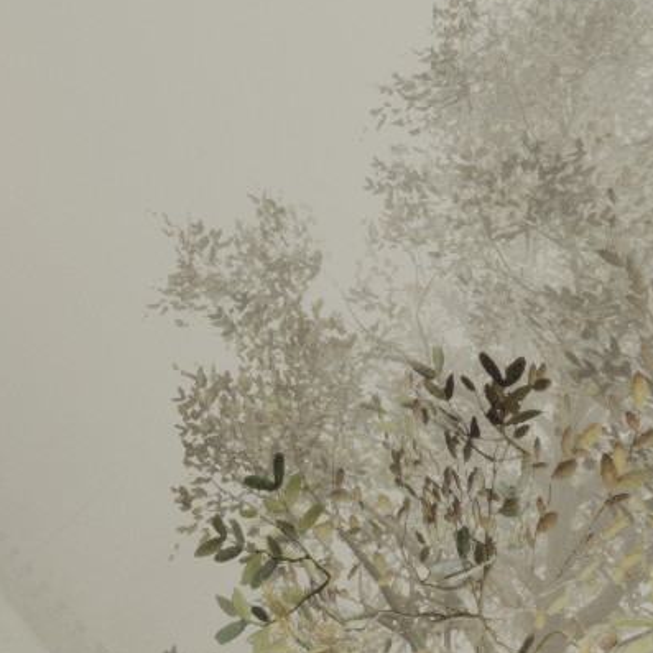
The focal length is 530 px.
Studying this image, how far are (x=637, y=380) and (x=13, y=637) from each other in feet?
97.5

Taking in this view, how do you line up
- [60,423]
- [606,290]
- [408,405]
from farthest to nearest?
[60,423], [606,290], [408,405]

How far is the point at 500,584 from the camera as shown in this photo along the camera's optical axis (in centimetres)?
798

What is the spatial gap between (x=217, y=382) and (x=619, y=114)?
30.8 feet

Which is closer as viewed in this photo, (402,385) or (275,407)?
(402,385)

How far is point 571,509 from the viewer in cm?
754

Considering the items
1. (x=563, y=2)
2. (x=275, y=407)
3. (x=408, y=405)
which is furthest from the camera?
(x=563, y=2)

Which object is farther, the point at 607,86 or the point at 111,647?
the point at 111,647

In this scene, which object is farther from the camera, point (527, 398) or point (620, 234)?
point (527, 398)

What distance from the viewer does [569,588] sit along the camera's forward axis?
1152 cm

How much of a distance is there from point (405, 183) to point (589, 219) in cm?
314

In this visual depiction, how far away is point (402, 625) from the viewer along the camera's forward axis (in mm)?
5842

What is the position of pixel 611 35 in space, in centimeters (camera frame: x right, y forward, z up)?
(340, 573, 348)

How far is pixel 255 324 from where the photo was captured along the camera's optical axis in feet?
24.4

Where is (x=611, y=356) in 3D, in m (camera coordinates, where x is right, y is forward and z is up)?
(2.47, 4.49, -0.23)

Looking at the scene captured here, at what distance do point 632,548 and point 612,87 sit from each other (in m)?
6.89

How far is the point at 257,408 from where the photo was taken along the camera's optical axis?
6462 millimetres
